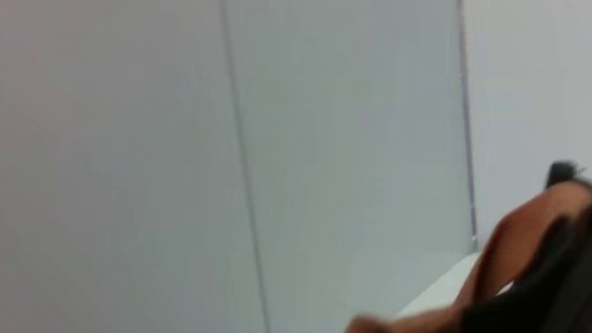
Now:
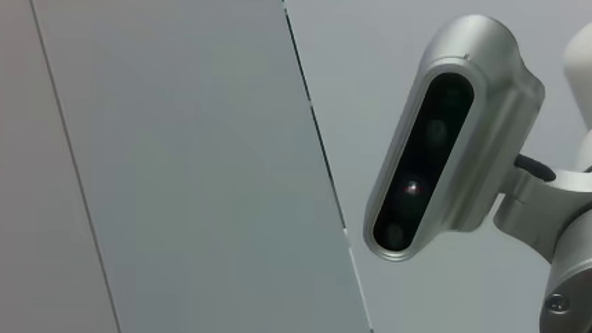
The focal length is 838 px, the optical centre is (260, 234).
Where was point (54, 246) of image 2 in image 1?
out of view
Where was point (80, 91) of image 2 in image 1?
out of view
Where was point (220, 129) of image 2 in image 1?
out of view
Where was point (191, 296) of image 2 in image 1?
out of view
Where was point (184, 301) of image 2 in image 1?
out of view
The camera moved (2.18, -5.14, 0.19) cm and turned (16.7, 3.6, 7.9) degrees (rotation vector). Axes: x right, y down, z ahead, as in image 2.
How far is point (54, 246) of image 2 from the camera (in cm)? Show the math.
In image 1: out of view, so can't triangulate
Estimated depth ≈ 54.1 cm
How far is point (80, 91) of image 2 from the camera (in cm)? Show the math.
In image 1: out of view, so can't triangulate
Estimated depth ≈ 59.8 cm
